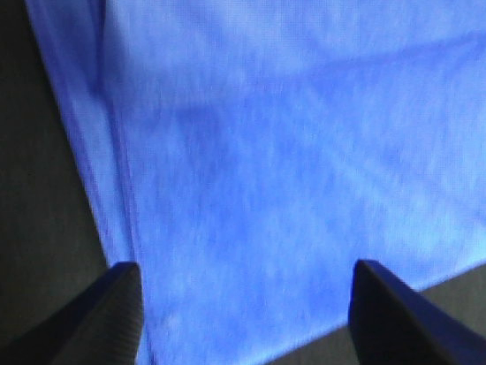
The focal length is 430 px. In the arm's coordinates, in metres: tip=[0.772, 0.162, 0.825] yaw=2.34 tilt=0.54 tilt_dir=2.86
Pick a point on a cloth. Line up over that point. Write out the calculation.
Cloth: at (269, 135)
Going straight down, the gripper lands at: (152, 227)
Offset right in the image ≈ 0.061 m
Offset up in the image ≈ 0.043 m
Image right, in the arm's axes = (cos(yaw), sin(yaw)) = (cos(2.34), sin(2.34)) = (-0.696, 0.718)
Image up, in the arm's axes = (-sin(yaw), cos(yaw)) = (-0.718, -0.696)
Move = offset right · image right + offset up · image up = 0.061 · (-0.696, 0.718) + 0.043 · (-0.718, -0.696) = (-0.073, 0.014) m
Goal = tip + move = (0.772, 0.162) + (-0.073, 0.014) = (0.699, 0.176) m
Distance to move = √((-0.073)² + 0.014²) = 0.074 m
Lined up before the move (within 0.02 m)? 0.074 ≥ 0.02, so no
